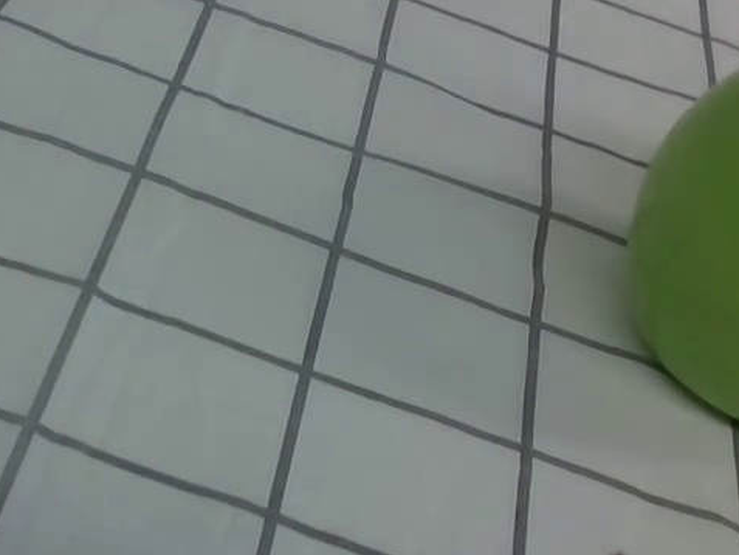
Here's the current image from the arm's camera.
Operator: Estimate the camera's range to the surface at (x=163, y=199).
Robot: About 12.3 in
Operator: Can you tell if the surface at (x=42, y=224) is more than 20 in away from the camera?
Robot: No
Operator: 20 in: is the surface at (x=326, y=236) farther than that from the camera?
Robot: No
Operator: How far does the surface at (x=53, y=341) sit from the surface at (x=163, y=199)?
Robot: About 2.1 in
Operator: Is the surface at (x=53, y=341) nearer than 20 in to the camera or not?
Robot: Yes
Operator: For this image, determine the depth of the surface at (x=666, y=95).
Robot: About 16.7 in
